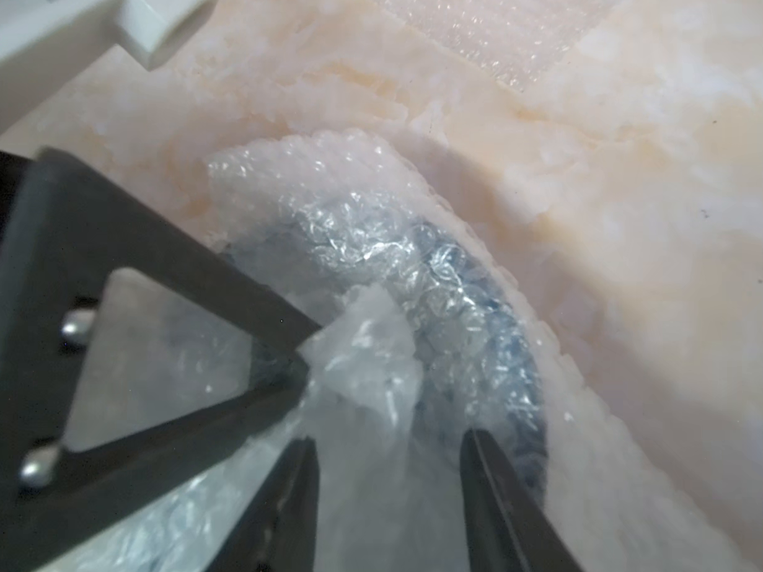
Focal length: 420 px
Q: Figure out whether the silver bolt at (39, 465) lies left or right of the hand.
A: left
